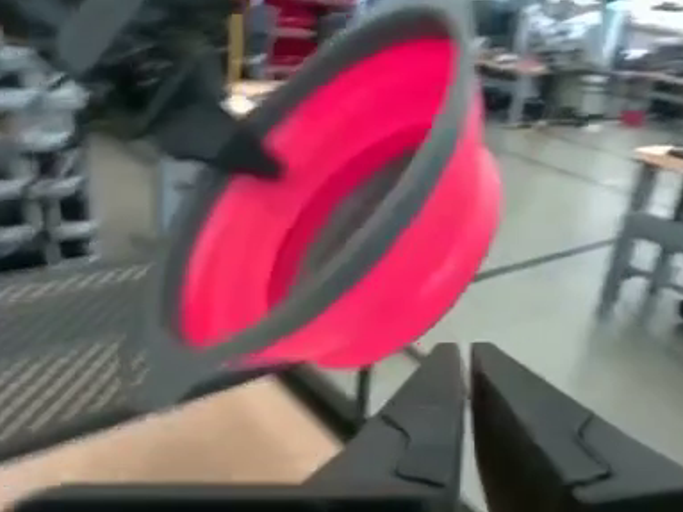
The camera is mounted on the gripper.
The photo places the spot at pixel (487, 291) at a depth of 284 cm.
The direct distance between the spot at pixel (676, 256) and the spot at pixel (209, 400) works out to 291 cm.
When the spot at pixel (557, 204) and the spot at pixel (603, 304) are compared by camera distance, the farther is the spot at pixel (557, 204).
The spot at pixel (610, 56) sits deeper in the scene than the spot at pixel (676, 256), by 242 cm.
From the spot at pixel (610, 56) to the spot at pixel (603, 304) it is 351 cm.
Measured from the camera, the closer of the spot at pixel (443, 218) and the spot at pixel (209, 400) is the spot at pixel (443, 218).
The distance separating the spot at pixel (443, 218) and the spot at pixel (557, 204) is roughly 450 cm.
